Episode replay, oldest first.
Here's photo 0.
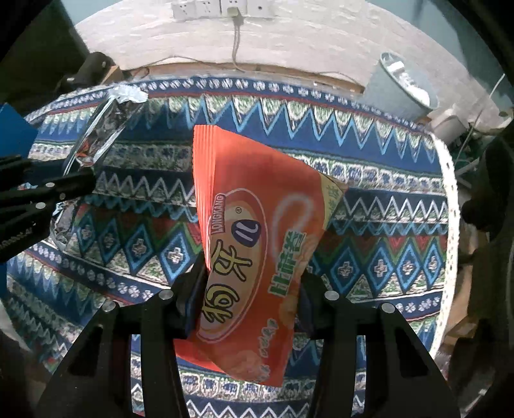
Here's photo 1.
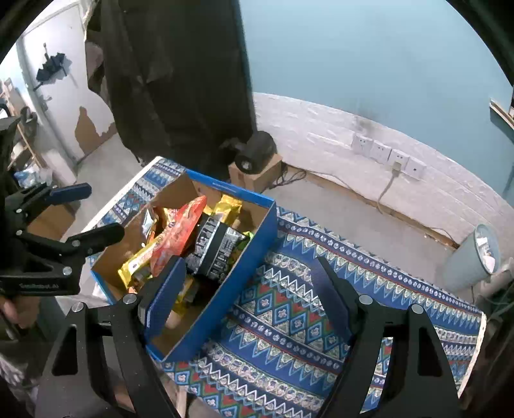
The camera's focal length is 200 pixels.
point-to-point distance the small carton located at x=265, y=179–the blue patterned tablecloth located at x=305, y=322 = 75.4cm.
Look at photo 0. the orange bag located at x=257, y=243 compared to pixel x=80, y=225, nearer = The orange bag located at x=257, y=243.
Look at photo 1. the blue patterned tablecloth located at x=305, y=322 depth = 29.3cm.
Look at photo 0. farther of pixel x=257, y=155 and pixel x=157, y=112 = Pixel x=157, y=112.
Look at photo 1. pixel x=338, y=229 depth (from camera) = 83.4cm.
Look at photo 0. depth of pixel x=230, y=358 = 7.3cm.
